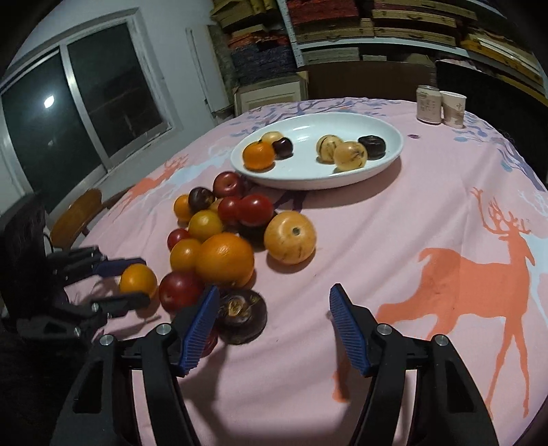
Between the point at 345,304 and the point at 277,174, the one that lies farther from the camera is the point at 277,174.
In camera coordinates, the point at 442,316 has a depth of 4.1 inches.
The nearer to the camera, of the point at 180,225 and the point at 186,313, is the point at 186,313.
